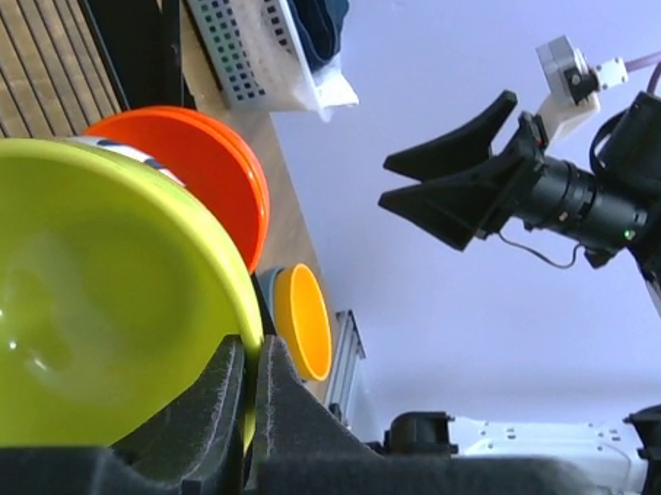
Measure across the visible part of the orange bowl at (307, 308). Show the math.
True size ~ 10.4 cm
Edges: (290, 267), (313, 380)
Apparent size = sqrt((313 - 290)**2 + (380 - 267)**2) = 115 px
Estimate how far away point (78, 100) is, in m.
0.36
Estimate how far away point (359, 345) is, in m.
0.98
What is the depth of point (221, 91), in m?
0.62
